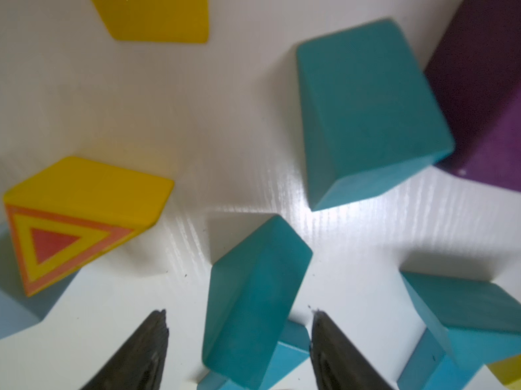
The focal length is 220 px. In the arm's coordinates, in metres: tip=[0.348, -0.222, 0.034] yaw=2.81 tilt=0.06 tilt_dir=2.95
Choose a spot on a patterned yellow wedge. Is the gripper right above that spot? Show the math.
Patterned yellow wedge: at (76, 226)
Spot straight below the gripper: (239, 323)
Gap right in the image ≈ -0.045 m
Gap up in the image ≈ 0.054 m
Image right, in the arm's axes = (cos(yaw), sin(yaw)) = (cos(2.81), sin(2.81)) = (-0.946, 0.326)
Image up, in the arm's axes = (-sin(yaw), cos(yaw)) = (-0.326, -0.946)
Move = gap right × image right + gap up × image up = -0.045 × (-0.946, 0.326) + 0.054 × (-0.326, -0.946) = (0.025, -0.066) m
Goal = tip + move = (0.348, -0.222) + (0.025, -0.066) = (0.373, -0.288) m
Distance to move = √(0.025² + (-0.066)²) = 0.071 m
Lined up (within 0.02 m)? 0.071 ≥ 0.02, so no
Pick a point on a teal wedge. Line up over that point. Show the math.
Teal wedge: at (252, 301)
Spot straight below the gripper: (239, 323)
Gap right in the image ≈ 0.004 m
Gap up in the image ≈ 0.018 m
Image right, in the arm's axes = (cos(yaw), sin(yaw)) = (cos(2.81), sin(2.81)) = (-0.946, 0.326)
Image up, in the arm's axes = (-sin(yaw), cos(yaw)) = (-0.326, -0.946)
Move = gap right × image right + gap up × image up = 0.004 × (-0.946, 0.326) + 0.018 × (-0.326, -0.946) = (-0.010, -0.016) m
Goal = tip + move = (0.348, -0.222) + (-0.010, -0.016) = (0.338, -0.238) m
Distance to move = √((-0.010)² + (-0.016)²) = 0.019 m
Lined up to begin with (within 0.02 m)? 0.019 < 0.02, so yes
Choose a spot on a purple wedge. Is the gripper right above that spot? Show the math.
Purple wedge: at (499, 113)
Spot straight below the gripper: (239, 323)
Gap right in the image ≈ 0.059 m
Gap up in the image ≈ 0.081 m
Image right, in the arm's axes = (cos(yaw), sin(yaw)) = (cos(2.81), sin(2.81)) = (-0.946, 0.326)
Image up, in the arm's axes = (-sin(yaw), cos(yaw)) = (-0.326, -0.946)
Move = gap right × image right + gap up × image up = 0.059 × (-0.946, 0.326) + 0.081 × (-0.326, -0.946) = (-0.082, -0.057) m
Goal = tip + move = (0.348, -0.222) + (-0.082, -0.057) = (0.266, -0.279) m
Distance to move = √((-0.082)² + (-0.057)²) = 0.100 m
Lined up (within 0.02 m)? 0.100 ≥ 0.02, so no
